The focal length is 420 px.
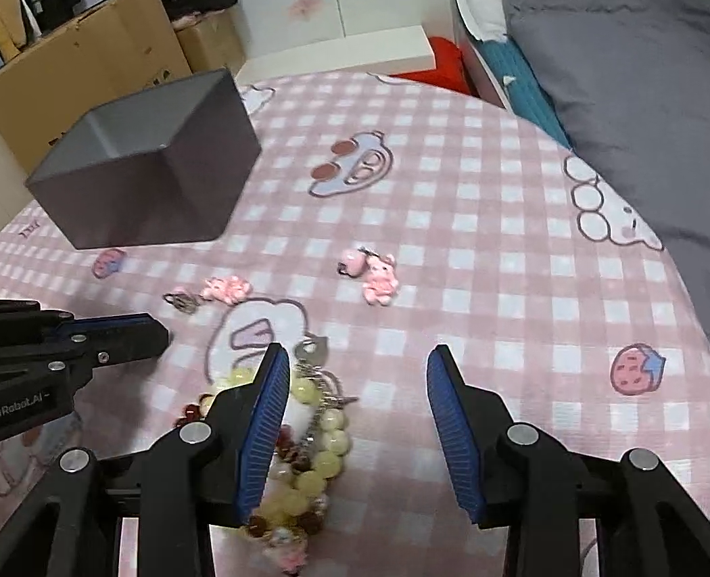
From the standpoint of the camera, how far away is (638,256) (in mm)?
168

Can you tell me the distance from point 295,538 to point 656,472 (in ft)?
0.352

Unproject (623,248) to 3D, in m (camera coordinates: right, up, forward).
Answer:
(0.131, 0.017, 0.173)

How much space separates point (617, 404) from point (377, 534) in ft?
0.327

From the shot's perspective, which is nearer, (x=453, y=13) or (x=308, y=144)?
(x=308, y=144)

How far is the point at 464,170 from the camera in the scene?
0.227 meters

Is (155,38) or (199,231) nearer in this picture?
(199,231)

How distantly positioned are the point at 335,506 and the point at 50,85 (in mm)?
966

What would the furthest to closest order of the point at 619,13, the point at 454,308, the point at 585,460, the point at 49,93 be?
the point at 619,13
the point at 49,93
the point at 454,308
the point at 585,460

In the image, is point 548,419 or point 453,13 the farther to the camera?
point 453,13

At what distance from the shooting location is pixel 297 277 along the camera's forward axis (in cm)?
20.3

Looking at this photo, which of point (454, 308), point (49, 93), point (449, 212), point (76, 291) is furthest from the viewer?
point (49, 93)

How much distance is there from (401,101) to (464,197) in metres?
0.118

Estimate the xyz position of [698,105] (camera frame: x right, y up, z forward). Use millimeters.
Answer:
(629, 313, 512)

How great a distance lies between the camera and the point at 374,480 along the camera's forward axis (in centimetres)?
13.8

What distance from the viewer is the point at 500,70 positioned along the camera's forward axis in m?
0.844

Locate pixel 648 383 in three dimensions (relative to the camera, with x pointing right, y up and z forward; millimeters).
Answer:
(116, -40, 133)

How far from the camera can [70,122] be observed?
2.391ft

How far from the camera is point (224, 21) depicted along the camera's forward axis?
1.100 metres

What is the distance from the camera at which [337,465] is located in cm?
13.6

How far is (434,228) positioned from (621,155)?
492mm

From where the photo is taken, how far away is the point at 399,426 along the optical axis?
0.149 meters

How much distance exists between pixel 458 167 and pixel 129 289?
208 mm
